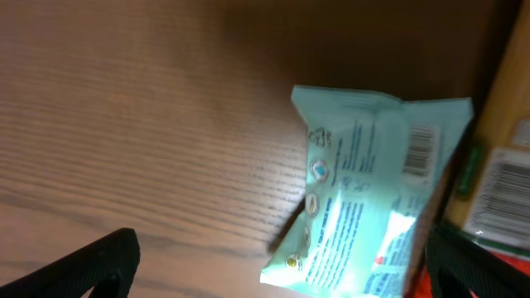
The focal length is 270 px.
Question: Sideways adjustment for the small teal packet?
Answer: Right 5.5 cm

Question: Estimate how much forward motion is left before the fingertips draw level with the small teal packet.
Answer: 4.3 cm

